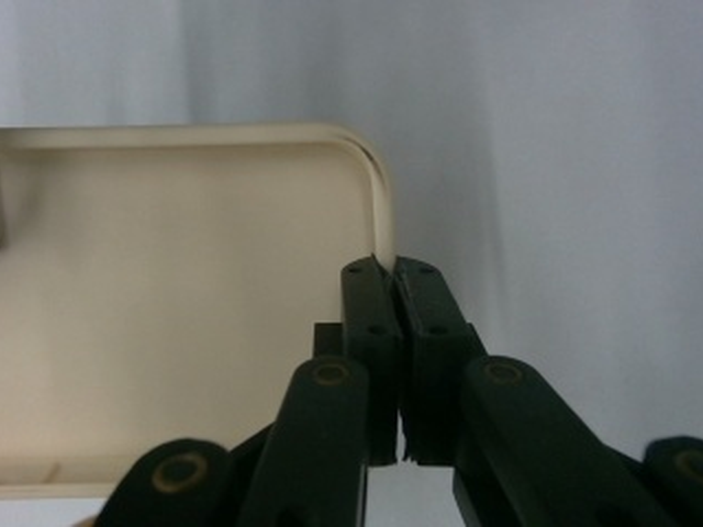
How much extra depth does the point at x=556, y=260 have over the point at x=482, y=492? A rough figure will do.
approximately 75 mm

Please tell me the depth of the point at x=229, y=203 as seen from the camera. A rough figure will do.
approximately 140 mm

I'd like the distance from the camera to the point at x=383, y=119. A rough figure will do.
approximately 164 mm

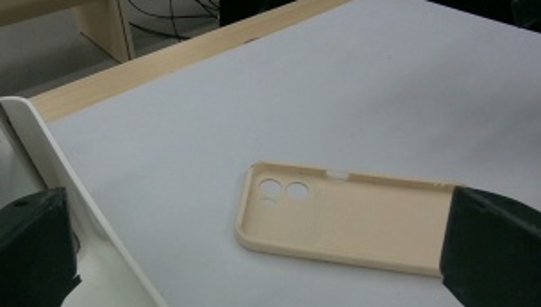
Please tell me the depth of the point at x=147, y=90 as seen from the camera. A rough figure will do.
approximately 410 mm

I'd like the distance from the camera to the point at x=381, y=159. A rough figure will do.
approximately 342 mm

